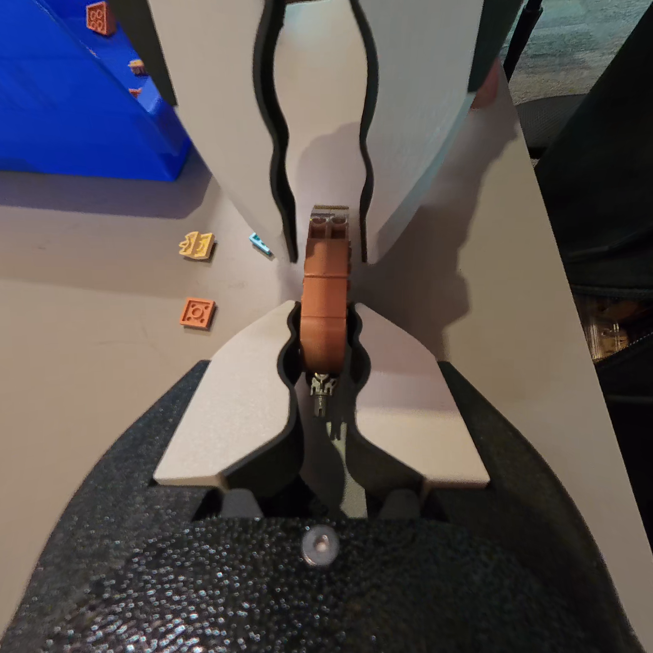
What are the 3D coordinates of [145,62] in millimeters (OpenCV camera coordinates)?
(-43, -62, 75)

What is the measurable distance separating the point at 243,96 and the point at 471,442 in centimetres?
9.8

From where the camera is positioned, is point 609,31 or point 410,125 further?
point 609,31

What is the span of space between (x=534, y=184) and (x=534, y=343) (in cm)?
10.3

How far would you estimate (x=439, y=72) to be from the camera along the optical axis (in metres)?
0.07

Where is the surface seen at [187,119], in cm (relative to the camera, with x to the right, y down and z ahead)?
(-3.6, -5.4, 8.2)

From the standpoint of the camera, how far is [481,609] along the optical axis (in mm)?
42

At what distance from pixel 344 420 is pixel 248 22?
0.14 metres

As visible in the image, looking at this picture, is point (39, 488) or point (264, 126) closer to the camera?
point (264, 126)

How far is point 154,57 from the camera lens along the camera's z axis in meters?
0.07

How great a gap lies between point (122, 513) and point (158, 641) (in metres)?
0.02

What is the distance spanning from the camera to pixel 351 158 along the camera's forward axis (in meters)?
0.21

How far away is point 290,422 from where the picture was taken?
73 mm

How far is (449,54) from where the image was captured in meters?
0.07

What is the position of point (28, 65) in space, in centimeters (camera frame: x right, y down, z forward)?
(-13.5, -11.7, 14.3)

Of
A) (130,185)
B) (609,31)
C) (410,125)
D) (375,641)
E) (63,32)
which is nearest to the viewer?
(375,641)

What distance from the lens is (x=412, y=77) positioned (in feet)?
0.24

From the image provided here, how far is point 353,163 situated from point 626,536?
0.765 ft

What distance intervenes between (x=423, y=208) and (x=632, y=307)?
0.13 meters

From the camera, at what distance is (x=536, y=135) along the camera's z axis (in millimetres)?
339

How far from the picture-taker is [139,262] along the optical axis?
0.630ft

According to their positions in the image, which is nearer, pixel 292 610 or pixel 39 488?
pixel 292 610

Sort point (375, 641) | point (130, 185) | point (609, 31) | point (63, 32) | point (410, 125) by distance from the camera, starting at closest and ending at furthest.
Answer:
1. point (375, 641)
2. point (410, 125)
3. point (63, 32)
4. point (130, 185)
5. point (609, 31)
